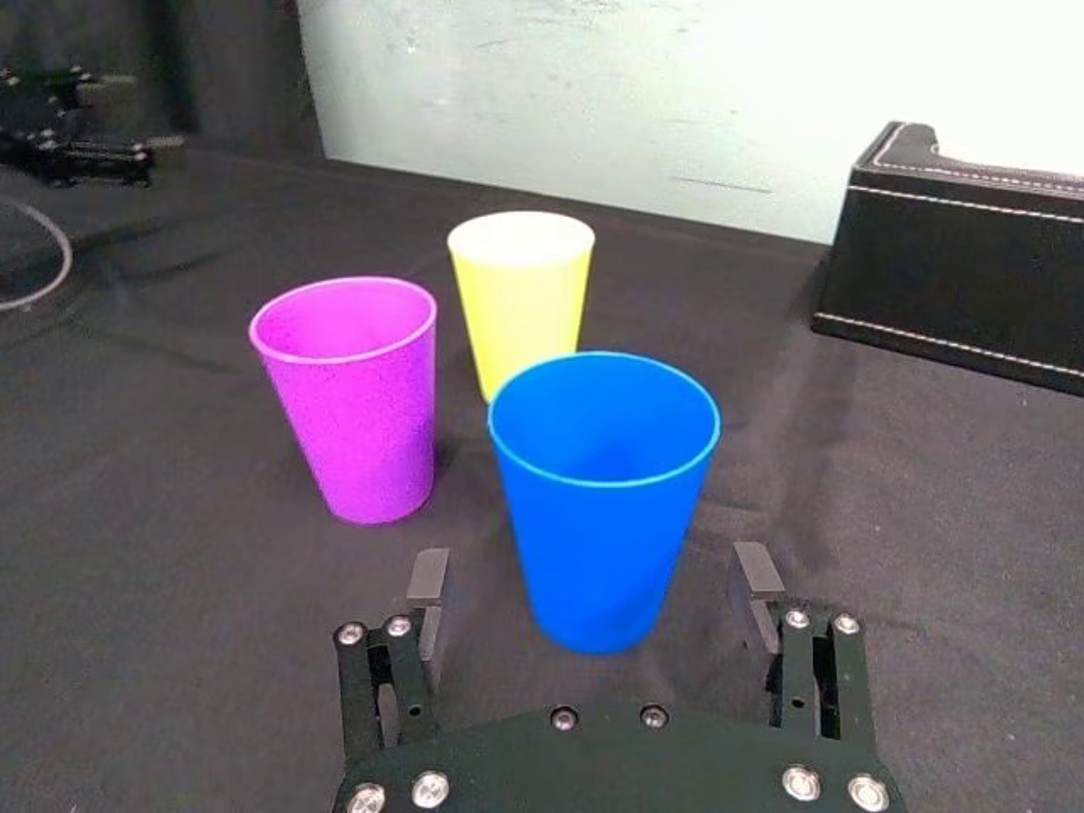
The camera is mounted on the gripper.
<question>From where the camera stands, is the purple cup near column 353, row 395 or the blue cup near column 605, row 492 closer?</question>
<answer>The blue cup.</answer>
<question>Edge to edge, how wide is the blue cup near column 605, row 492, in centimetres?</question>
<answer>About 5.4 cm.</answer>
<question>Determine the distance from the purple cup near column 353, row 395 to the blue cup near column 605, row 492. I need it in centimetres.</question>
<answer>About 9.9 cm.</answer>
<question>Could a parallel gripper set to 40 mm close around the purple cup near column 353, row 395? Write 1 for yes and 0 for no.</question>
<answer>0</answer>
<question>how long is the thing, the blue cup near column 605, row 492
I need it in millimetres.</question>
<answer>About 91 mm.</answer>
